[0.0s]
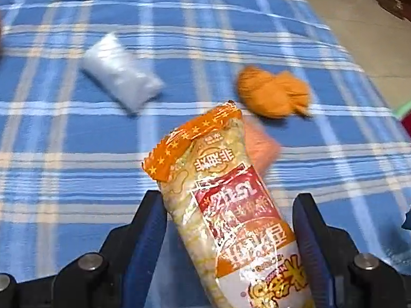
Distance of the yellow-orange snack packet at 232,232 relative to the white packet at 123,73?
0.162 metres
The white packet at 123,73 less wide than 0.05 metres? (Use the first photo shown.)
yes
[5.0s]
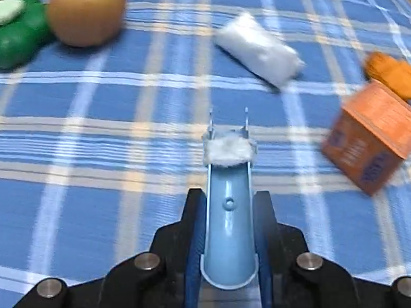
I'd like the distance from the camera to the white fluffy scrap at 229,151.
0.128 metres
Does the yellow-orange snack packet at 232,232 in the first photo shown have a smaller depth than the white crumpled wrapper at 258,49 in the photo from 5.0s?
yes
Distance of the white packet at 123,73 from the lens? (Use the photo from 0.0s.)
0.229 metres
